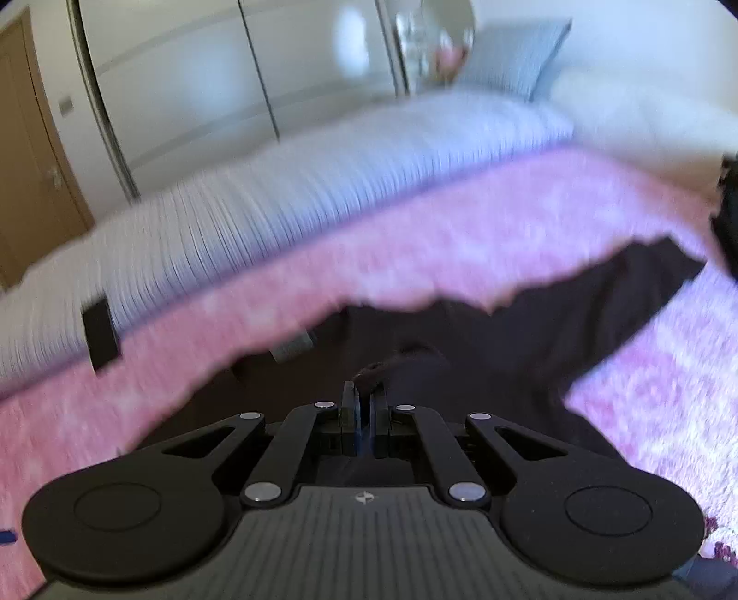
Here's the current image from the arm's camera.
* **larger camera distance point <339, 510> or point <152, 148>:** point <152, 148>
* **point <331, 438> depth from viewpoint:** 3.8 inches
* **farther of point <295, 568> and point <245, 434>:** point <245, 434>
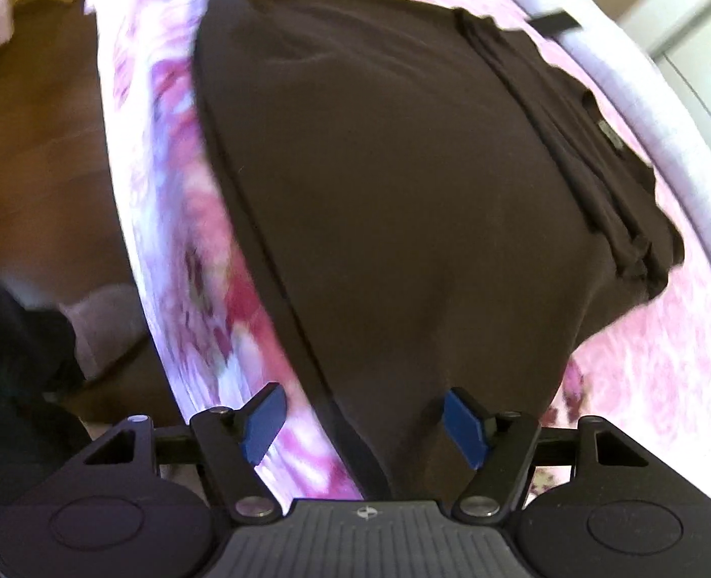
* **larger camera distance point <517, 449> or point <572, 66>:** point <572, 66>
* **point <588, 205> depth from viewpoint:** 11.9 inches
* **farther of point <550, 456> and point <86, 543>:** point <550, 456>
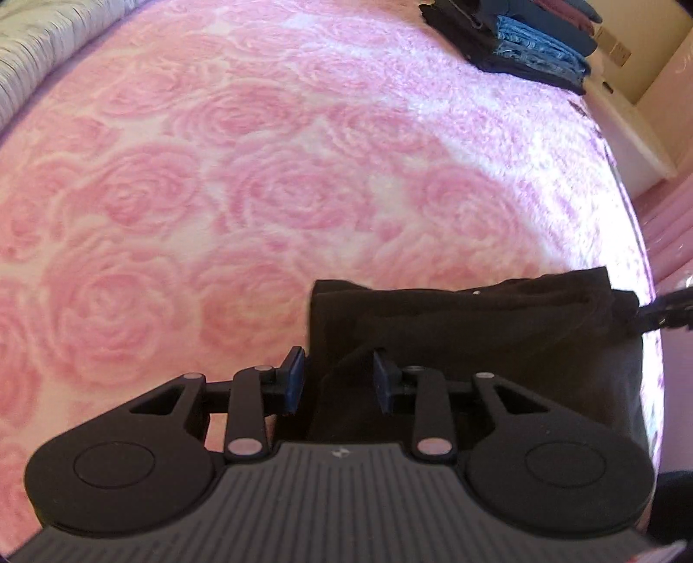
* **larger camera distance point <219, 169> or point <261, 411>:** point <219, 169>
* **point <169, 275> depth from viewpoint:** 8.0 inches
* **farther of point <88, 247> and point <408, 98>:** point <408, 98>
